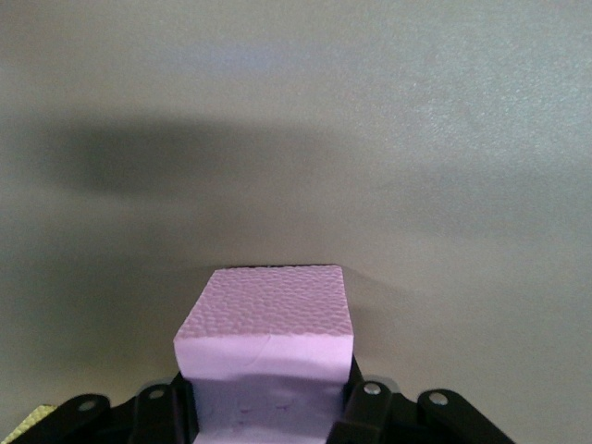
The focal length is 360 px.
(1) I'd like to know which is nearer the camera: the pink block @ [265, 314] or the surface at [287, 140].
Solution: pink block @ [265, 314]
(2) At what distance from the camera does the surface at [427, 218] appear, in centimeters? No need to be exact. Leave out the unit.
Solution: 16
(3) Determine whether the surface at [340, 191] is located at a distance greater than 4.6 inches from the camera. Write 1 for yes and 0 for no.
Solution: 1
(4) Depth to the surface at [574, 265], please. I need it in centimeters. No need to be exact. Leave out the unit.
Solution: 16
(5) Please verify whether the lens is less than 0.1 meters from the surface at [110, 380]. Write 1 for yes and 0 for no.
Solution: 0
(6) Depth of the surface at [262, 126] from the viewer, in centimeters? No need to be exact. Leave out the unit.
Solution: 16
